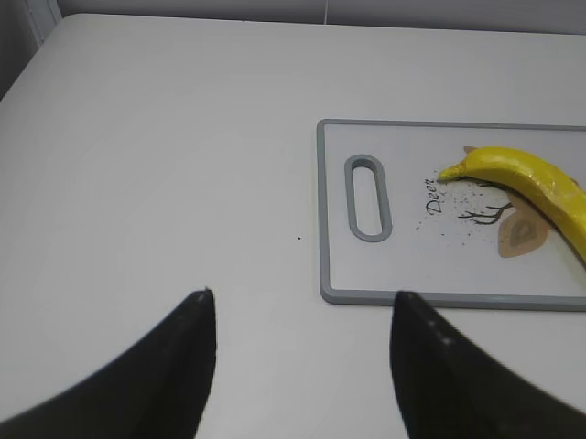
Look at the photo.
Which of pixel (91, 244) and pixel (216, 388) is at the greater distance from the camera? pixel (91, 244)
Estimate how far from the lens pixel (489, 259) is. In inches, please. 15.7
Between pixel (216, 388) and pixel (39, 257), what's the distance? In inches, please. 7.7
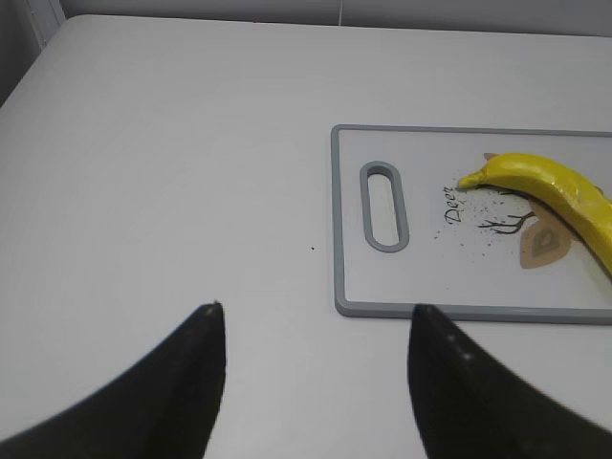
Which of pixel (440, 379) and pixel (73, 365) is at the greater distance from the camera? pixel (73, 365)
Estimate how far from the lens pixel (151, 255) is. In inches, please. 15.9
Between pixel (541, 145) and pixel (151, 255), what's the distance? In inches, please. 16.1
